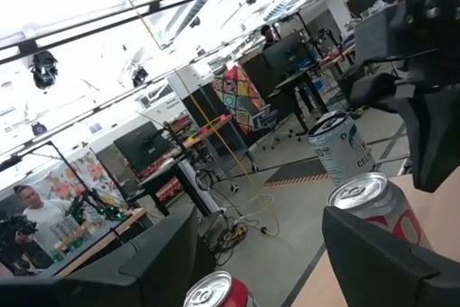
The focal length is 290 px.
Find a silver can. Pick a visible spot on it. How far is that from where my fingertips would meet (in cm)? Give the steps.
Where the fingertips would meet: pixel (261, 217), depth ≈ 11.0 cm
Silver can: pixel (341, 149), depth ≈ 34.4 cm
Forward = object depth - fingertip depth = 34.4 - 11.0 = 23.4 cm
Right of the fingertips ≈ 11.6 cm
Down from the fingertips ≈ -3.9 cm
Straight-line distance = √(forward² + right² + down²) = √(23.4² + 11.6² + (-3.9)²) = 26.4 cm
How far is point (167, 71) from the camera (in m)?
4.804
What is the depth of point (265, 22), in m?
4.935
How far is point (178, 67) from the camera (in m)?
4.851
